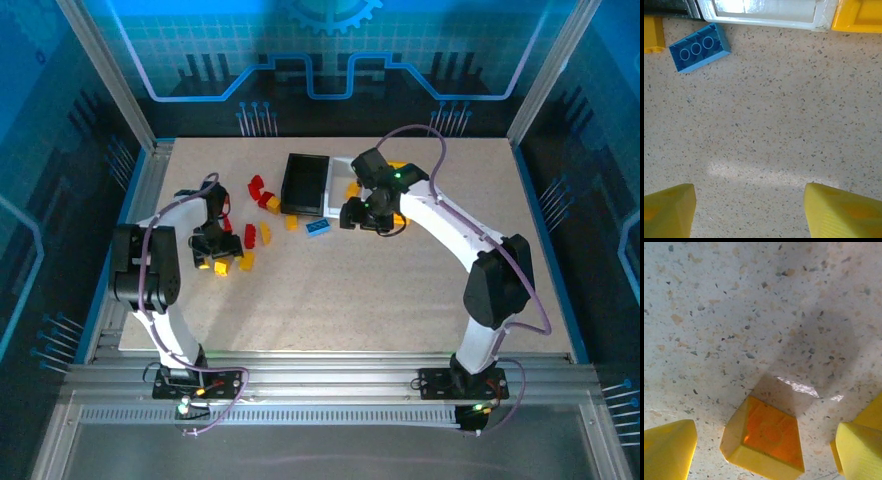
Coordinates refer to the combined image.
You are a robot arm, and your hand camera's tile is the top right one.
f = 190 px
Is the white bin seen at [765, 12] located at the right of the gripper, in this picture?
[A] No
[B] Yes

[B]

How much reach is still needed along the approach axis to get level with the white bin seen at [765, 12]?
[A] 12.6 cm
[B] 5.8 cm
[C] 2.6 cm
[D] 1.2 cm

[A]

